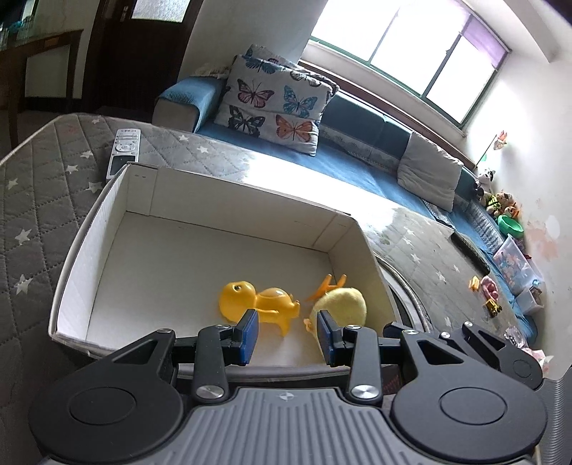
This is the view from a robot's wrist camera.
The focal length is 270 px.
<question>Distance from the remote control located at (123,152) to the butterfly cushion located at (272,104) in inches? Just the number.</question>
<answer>47.7</answer>
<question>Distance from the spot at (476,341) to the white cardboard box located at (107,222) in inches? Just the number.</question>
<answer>12.6</answer>
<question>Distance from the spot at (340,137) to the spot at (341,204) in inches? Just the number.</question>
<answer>56.1</answer>
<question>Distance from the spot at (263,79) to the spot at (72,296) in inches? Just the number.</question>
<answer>58.7</answer>
